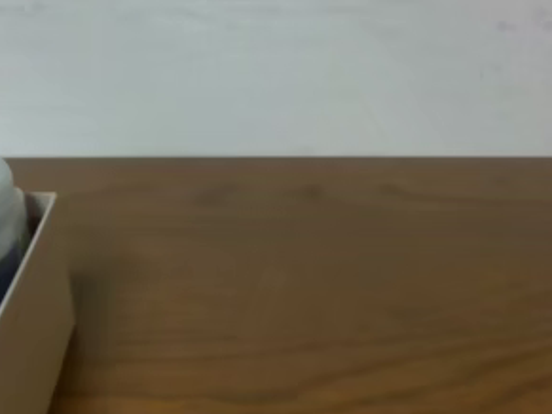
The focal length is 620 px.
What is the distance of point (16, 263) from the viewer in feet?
0.941

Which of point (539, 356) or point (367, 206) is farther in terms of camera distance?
point (367, 206)

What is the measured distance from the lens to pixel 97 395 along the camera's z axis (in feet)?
1.071

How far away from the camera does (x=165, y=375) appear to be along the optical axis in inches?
13.57

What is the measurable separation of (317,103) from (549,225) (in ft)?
0.748

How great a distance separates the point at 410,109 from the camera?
1.980ft

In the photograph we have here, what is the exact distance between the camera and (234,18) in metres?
0.550

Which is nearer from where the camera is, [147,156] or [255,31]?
[255,31]

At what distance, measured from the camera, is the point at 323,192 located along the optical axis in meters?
0.557

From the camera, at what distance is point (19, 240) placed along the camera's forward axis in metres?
0.296

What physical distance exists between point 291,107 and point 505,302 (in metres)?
0.271

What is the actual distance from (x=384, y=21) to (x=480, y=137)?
154 millimetres

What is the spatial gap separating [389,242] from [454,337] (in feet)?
0.375

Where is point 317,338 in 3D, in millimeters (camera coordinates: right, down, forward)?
(25, 82, 380)

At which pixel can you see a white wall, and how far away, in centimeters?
(391, 14), 56.3 centimeters

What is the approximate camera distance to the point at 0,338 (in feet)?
0.789

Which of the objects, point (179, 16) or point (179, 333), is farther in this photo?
point (179, 16)

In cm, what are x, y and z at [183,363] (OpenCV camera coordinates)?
(-5.5, 9.2, 35.4)
